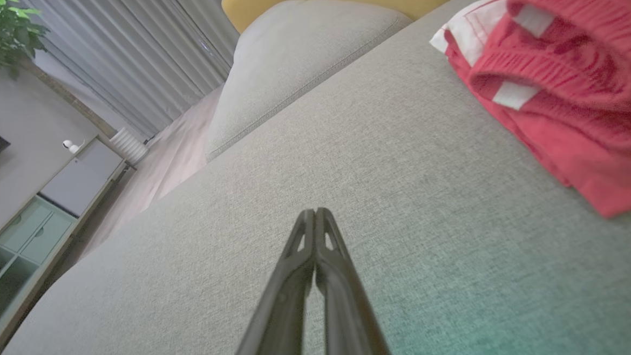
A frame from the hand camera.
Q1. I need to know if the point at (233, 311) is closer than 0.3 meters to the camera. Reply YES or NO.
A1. YES

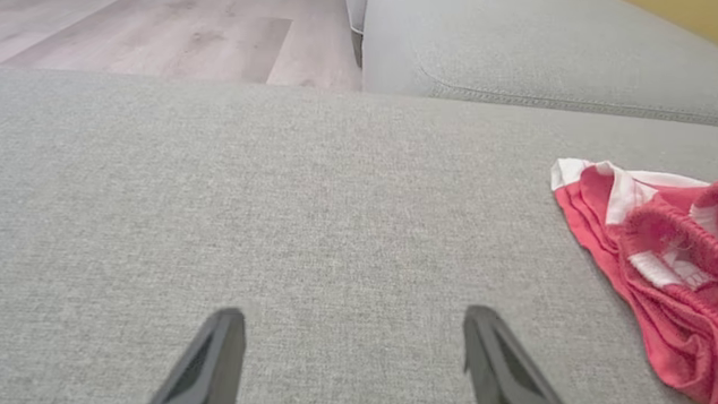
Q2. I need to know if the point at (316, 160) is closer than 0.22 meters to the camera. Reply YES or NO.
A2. NO

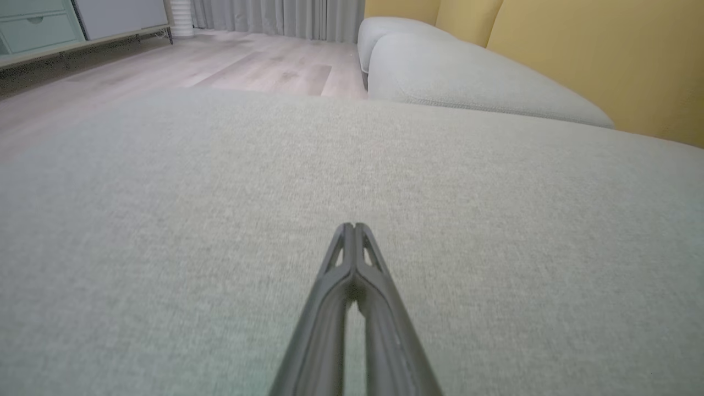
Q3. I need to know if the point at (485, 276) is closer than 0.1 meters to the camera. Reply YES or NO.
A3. NO

